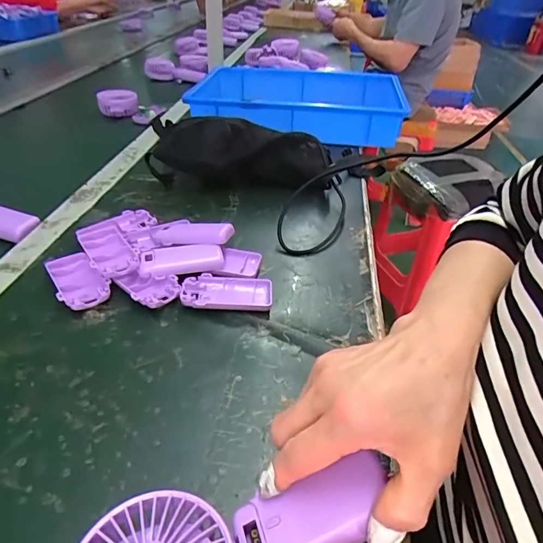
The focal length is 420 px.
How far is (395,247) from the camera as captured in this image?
1.659 m

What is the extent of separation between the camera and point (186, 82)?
1.424m

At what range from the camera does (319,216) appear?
625mm

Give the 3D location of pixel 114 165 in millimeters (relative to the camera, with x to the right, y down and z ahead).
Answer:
(-272, -183, 725)

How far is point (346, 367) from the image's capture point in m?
0.230

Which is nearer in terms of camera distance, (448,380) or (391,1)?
(448,380)

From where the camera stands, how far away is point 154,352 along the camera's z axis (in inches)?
15.28

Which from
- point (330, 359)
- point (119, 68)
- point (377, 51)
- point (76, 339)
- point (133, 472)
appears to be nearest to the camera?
point (330, 359)

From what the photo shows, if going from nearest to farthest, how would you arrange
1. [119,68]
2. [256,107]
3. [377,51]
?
[256,107], [377,51], [119,68]

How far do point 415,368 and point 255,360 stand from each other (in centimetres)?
19.1

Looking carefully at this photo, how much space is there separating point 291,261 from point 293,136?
232mm

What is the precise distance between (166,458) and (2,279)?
1.004ft

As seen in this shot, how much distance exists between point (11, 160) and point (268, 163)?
942mm

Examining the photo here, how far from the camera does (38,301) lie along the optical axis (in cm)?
44.2

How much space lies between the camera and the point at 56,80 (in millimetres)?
1477

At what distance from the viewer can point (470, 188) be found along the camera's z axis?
48.94 inches

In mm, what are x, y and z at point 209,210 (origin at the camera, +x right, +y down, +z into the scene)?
(-90, -89, 613)

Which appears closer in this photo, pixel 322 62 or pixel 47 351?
pixel 47 351

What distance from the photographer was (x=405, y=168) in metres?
1.342

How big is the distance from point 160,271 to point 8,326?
0.154 m

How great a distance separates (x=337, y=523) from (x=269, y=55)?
142.2 cm

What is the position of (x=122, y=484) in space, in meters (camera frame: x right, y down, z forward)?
(-0.103, 0.147, 0.290)
